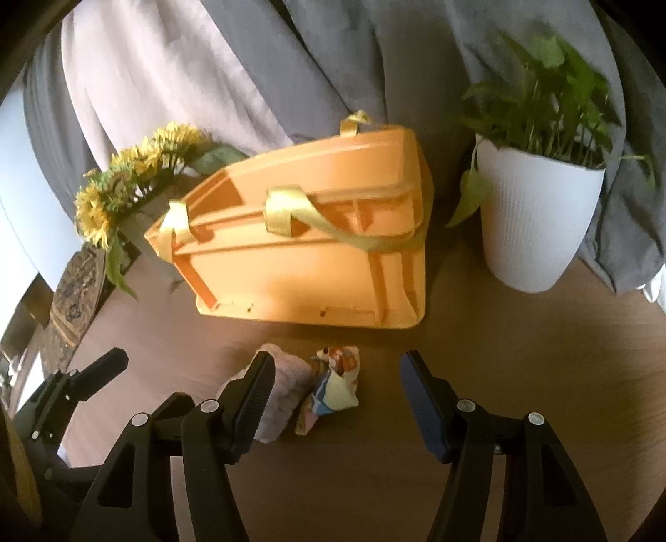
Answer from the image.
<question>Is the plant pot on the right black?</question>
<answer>No, the plant pot is white.</answer>
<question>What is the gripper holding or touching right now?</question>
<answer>Nothing, as far as can be seen</answer>
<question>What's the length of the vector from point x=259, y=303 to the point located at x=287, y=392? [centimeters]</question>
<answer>Roughly 13.6 cm</answer>
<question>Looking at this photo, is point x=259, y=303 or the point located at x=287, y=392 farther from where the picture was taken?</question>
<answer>Point x=259, y=303</answer>
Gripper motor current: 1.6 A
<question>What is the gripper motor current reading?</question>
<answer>1.6 A</answer>
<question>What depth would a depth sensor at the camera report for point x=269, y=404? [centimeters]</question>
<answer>Roughly 16.6 cm</answer>
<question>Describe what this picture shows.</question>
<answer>A wrist or gripper camera looks over a brown wood-look surface with an orange plastic bin, a potted plant, yellow flowers and two small soft-looking items, with grey and pale fabric behind them.</answer>
